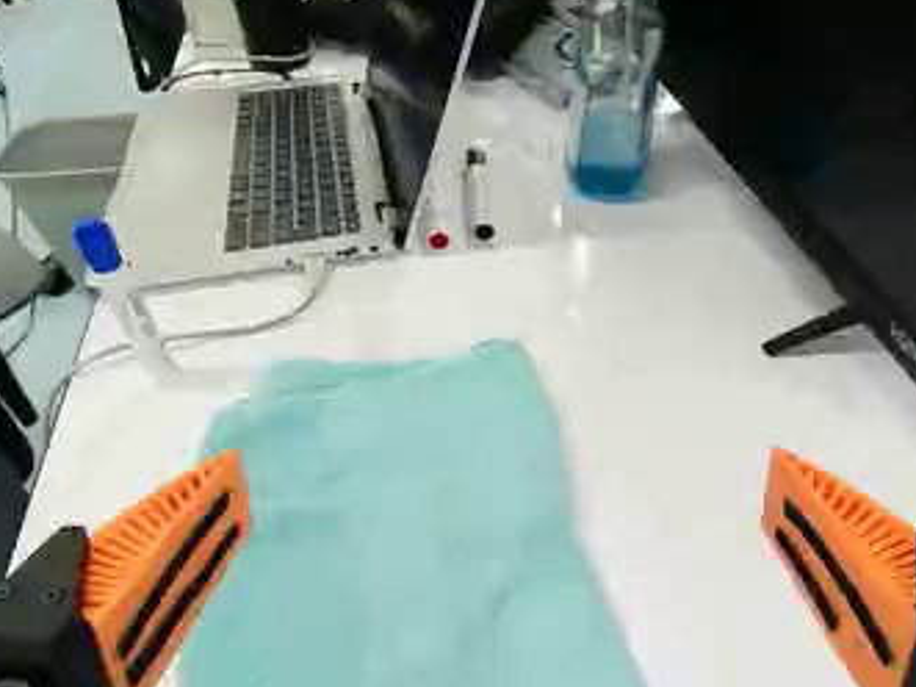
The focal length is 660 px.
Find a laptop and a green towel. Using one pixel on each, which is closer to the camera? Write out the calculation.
Laptop: at (261, 170), depth ≈ 56.4 cm
Green towel: at (416, 627), depth ≈ 29.1 cm
Depths: 29.1 < 56.4
Answer: green towel
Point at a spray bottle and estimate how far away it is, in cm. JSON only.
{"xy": [615, 48], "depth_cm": 49.2}
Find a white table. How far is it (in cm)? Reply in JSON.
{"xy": [693, 339], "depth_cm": 43.8}
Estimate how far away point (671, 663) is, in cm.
28.9
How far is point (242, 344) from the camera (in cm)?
43.0
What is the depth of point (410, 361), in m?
0.407
